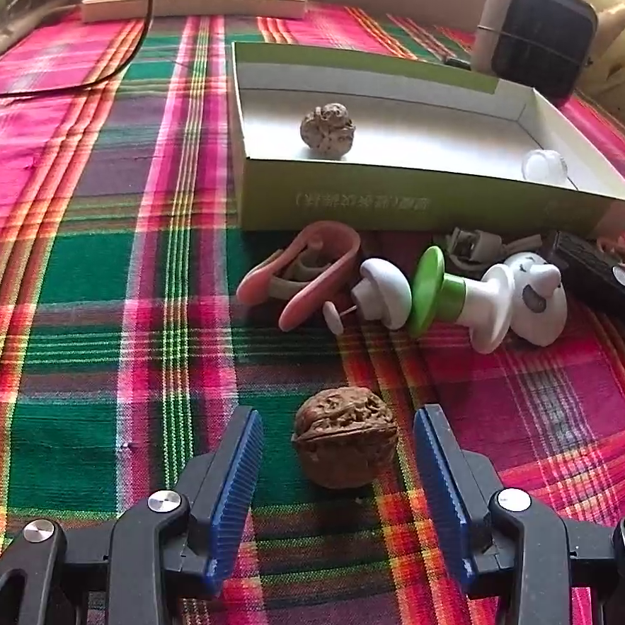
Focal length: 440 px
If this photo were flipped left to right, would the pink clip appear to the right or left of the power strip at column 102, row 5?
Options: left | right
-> left
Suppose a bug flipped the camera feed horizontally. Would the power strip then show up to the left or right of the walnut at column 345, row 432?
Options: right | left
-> right
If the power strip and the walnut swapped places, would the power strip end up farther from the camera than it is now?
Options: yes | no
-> no
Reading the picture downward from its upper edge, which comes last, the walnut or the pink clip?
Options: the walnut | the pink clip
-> the walnut
